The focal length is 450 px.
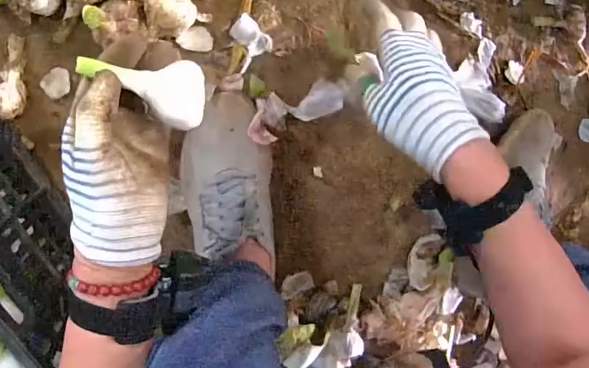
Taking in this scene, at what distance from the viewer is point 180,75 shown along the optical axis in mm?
285

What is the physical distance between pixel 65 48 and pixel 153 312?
0.315m

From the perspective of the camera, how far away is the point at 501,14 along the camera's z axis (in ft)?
1.633

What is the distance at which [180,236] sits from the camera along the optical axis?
0.514 meters

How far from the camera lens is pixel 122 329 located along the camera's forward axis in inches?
11.39

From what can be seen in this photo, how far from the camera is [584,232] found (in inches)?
25.10

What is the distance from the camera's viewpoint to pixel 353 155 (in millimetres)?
522

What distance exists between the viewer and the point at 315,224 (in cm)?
54.3

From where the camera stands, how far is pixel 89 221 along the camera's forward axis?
26.2cm

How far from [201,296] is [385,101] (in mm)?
204

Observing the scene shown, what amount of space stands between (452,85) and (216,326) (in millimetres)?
252

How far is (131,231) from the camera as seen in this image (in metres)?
0.274

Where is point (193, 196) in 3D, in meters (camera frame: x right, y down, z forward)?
(-0.106, 0.013, 0.470)

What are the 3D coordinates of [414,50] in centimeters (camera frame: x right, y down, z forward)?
(9.9, -10.4, 34.2)

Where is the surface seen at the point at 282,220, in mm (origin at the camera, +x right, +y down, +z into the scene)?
(-14, 43, 537)

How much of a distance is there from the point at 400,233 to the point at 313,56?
24.6 centimetres
